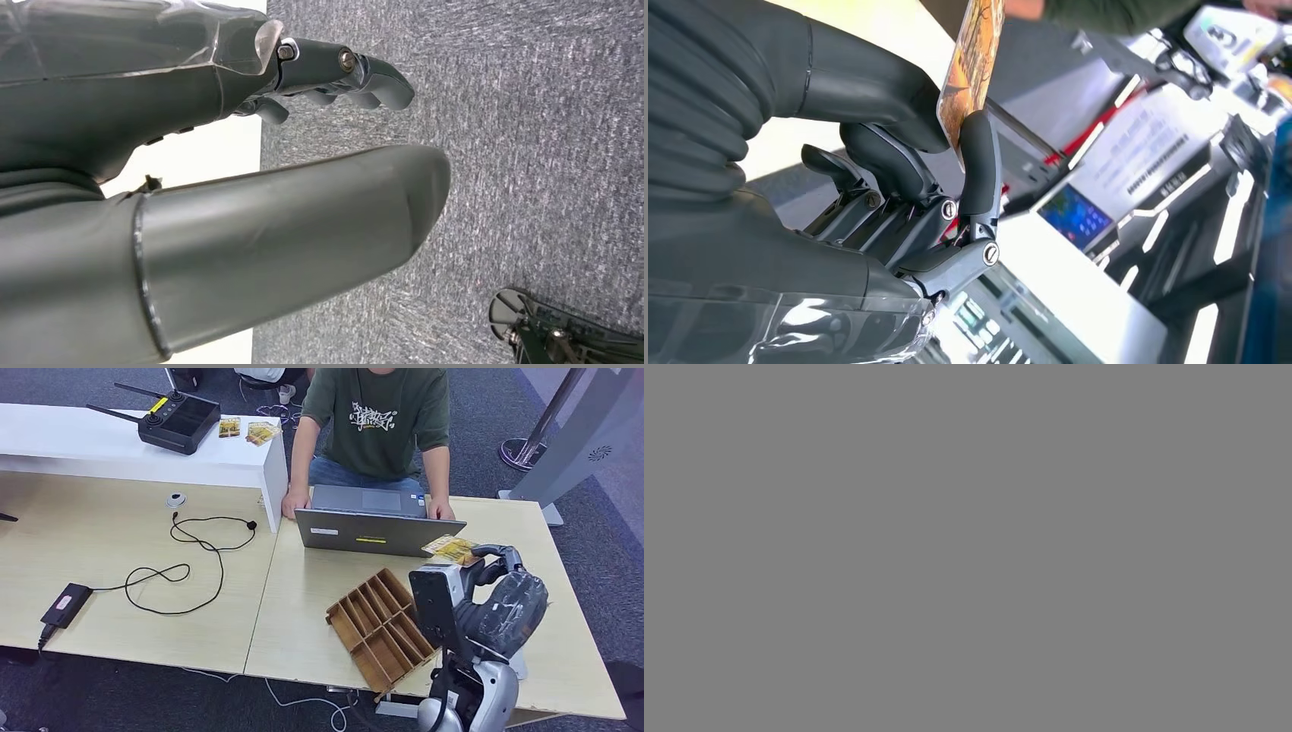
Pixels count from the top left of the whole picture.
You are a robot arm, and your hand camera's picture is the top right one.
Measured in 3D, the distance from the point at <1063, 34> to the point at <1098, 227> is 4.7 m.
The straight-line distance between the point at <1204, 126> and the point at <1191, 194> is 1.2 m.
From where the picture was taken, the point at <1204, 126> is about 5.4 m away.
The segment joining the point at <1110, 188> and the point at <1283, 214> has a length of 3.6 m.
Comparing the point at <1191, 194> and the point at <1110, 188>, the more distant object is the point at <1110, 188>.
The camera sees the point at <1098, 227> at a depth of 6.7 m.
